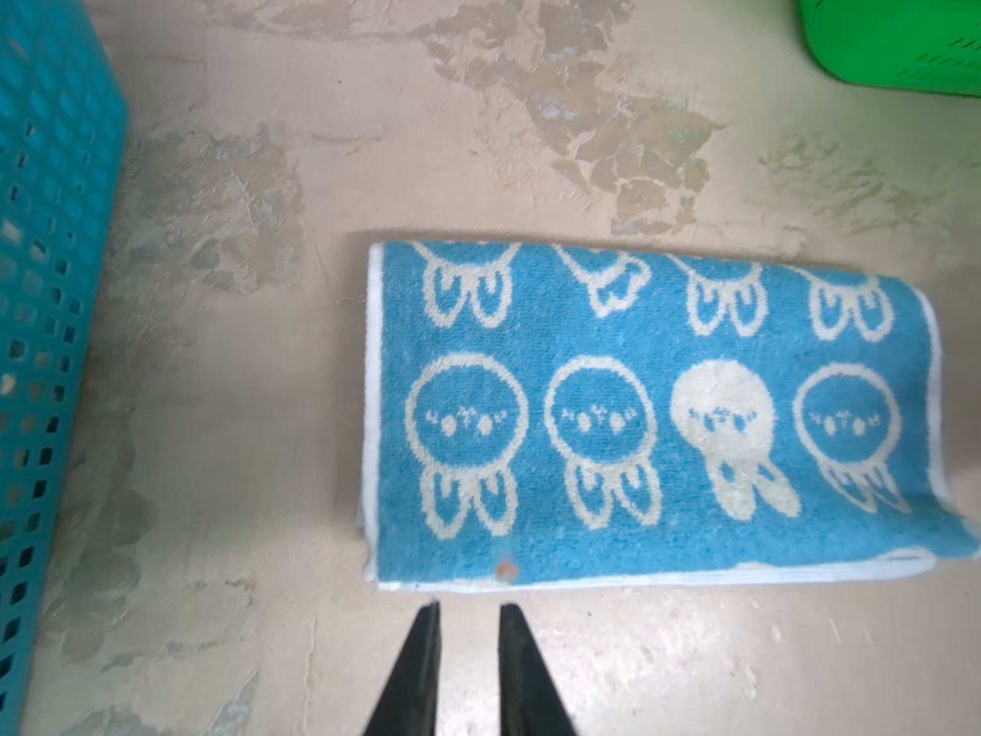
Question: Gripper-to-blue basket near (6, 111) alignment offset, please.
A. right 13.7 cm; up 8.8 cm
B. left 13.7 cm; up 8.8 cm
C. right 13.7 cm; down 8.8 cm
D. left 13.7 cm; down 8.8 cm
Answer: B

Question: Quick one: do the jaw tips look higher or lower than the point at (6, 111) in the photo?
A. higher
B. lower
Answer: B

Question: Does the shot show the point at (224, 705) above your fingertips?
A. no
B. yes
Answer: A

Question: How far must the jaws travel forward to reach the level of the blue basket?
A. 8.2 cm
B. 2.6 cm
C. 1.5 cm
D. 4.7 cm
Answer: A

